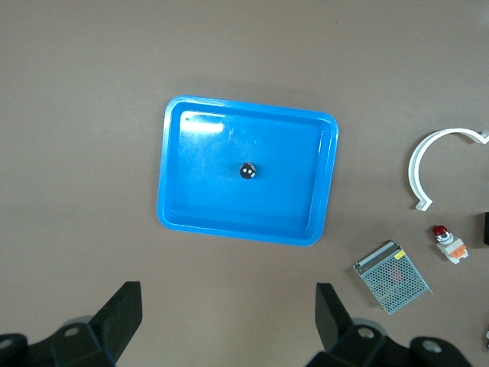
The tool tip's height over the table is 0.448 m.
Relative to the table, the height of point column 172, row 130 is 0.019 m.
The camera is 0.602 m above the table.
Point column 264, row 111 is 0.030 m above the table.
